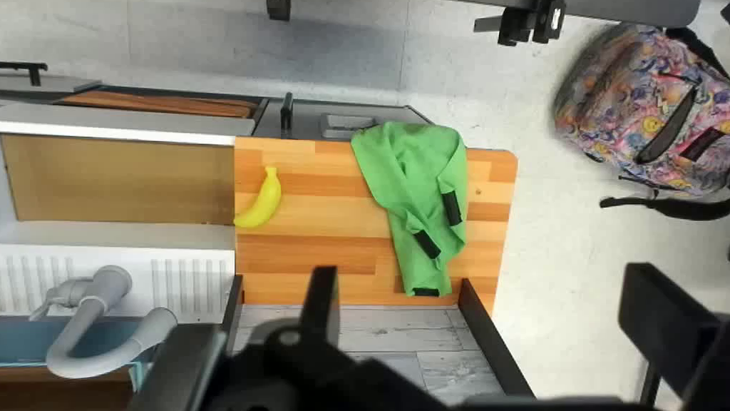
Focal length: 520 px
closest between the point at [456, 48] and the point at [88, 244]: point at [88, 244]
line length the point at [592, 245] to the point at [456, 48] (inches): 25
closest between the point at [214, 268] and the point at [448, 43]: point at [214, 268]
